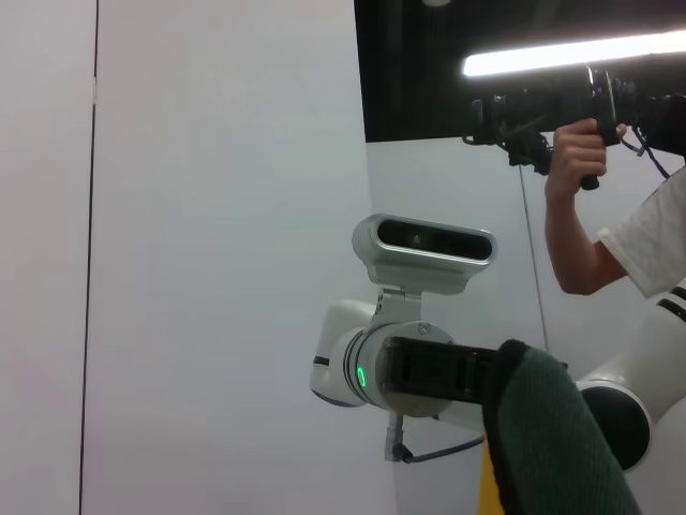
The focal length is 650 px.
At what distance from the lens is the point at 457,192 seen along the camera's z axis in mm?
1436

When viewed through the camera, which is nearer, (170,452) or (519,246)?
(170,452)

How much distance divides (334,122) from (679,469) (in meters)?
0.954

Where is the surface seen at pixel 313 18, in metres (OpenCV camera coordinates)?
(-0.035, -0.377, 1.025)

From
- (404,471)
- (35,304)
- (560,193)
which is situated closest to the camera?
(35,304)

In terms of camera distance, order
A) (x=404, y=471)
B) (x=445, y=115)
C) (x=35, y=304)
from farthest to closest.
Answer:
(x=445, y=115) > (x=404, y=471) > (x=35, y=304)

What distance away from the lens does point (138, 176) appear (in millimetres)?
910

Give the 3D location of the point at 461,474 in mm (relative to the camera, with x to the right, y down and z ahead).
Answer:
(242, 414, 1268)

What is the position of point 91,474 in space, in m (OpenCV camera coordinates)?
(-0.292, 0.257, 0.790)

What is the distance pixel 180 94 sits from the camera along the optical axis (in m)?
0.956

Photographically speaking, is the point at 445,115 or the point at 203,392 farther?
the point at 445,115

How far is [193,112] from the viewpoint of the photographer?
37.40 inches

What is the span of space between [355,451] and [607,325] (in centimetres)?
76.4

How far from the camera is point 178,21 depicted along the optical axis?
99.2cm

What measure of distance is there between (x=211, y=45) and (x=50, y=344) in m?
0.501

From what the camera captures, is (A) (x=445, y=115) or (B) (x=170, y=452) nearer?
(B) (x=170, y=452)

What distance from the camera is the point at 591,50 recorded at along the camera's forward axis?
359.0 cm

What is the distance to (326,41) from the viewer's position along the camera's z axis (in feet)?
3.330

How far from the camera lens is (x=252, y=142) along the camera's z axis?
0.947 m

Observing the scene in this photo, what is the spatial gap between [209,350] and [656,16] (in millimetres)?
3576

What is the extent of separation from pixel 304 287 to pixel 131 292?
0.749 feet

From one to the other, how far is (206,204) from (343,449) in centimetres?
37.9

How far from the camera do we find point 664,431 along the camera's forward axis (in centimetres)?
129.6
